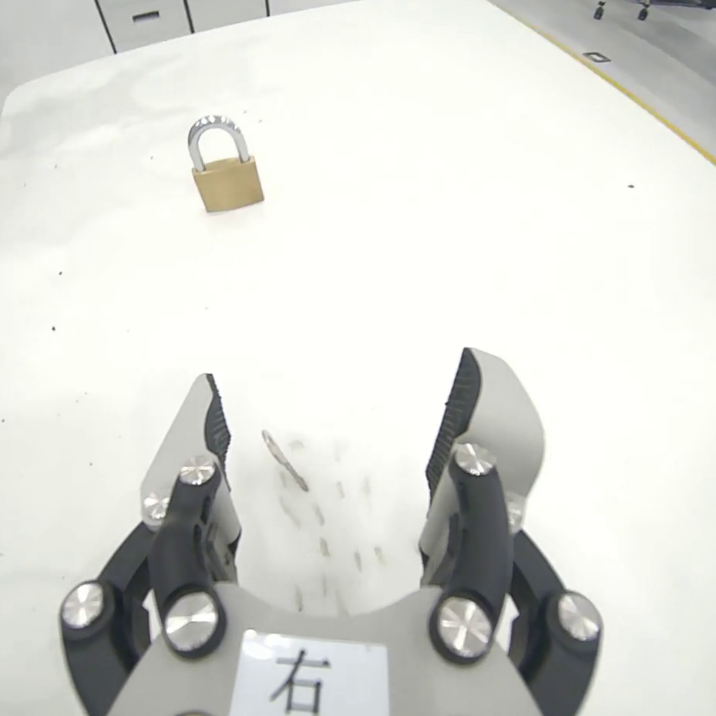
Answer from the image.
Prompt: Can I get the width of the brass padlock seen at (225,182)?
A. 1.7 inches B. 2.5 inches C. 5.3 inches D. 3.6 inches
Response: A

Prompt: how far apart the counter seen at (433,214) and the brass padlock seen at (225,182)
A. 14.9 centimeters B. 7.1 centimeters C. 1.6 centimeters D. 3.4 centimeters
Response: A

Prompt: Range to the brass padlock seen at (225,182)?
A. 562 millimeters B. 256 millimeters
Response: B

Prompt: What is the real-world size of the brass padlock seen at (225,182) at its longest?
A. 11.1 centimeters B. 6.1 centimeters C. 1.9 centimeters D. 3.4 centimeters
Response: B

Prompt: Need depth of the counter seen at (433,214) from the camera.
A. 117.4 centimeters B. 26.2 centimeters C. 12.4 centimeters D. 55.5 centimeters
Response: B

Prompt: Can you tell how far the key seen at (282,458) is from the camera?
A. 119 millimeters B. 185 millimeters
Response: B

